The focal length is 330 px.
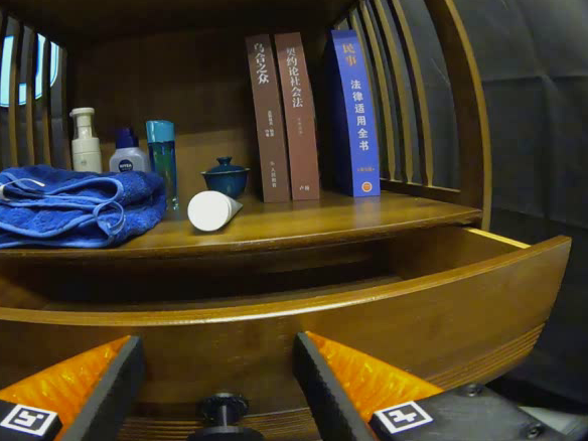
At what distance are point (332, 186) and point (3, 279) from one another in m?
0.496

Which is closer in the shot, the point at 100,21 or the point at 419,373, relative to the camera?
the point at 419,373

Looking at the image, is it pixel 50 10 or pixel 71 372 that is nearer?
pixel 71 372

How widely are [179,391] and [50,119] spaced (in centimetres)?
51.2

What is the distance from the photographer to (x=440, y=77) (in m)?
0.808

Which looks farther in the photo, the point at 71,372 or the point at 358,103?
the point at 358,103

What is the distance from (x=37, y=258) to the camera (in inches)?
8.35

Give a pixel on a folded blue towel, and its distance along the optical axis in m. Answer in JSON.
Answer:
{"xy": [65, 207], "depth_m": 0.229}

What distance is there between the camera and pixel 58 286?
1.120ft

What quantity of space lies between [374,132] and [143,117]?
0.397m

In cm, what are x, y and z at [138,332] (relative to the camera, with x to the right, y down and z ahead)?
(-6.5, 5.7, 12.4)

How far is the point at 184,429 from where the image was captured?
13.7 cm

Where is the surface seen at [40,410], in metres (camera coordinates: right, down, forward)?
(-0.063, 0.061, 0.054)

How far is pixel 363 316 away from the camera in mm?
148

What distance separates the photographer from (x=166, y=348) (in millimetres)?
128

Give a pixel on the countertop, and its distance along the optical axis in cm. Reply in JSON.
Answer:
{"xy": [332, 221], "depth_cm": 30.7}

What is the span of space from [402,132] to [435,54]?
2.070 ft

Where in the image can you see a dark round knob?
(224, 436)

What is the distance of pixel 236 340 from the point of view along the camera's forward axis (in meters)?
0.135

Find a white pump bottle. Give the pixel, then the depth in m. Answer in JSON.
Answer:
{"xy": [86, 141], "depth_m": 0.392}

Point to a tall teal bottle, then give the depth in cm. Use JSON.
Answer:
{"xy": [162, 160], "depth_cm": 42.2}

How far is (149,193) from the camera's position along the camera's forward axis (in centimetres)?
32.6

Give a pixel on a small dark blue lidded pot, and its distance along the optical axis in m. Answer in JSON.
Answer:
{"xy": [227, 176], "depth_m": 0.459}
